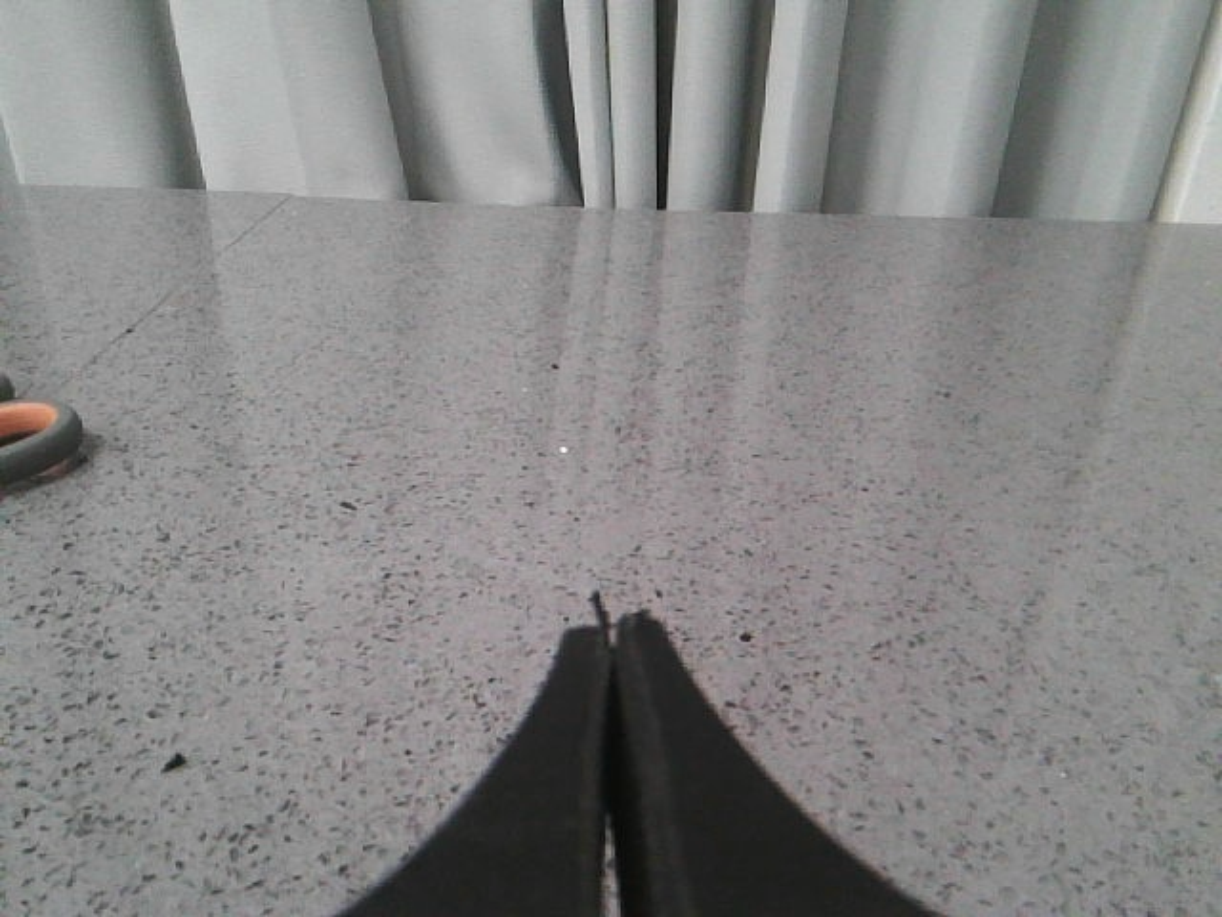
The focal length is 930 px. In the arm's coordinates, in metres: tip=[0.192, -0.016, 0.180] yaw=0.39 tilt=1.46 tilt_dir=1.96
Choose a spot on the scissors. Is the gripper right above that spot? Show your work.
Scissors: pixel (35, 436)
Spot straight below the gripper: below the picture
Gap right in the picture ≈ -0.177 m
Gap up in the picture ≈ 0.169 m
Picture right, in the arm's axes = (cos(yaw), sin(yaw)) = (cos(0.39), sin(0.39)) = (0.925, 0.380)
Picture up, in the arm's axes = (-sin(yaw), cos(yaw)) = (-0.380, 0.925)
Move = gap right × picture right + gap up × picture up = -0.177 × (0.925, 0.380) + 0.169 × (-0.380, 0.925) = (-0.228, 0.089) m
New position = tip + move = (0.192, -0.016) + (-0.228, 0.089) = (-0.036, 0.073) m
Length of the move = √((-0.228)² + 0.089²) = 0.245 m
Lined up (within 0.02 m)? 0.245 ≥ 0.02, so no
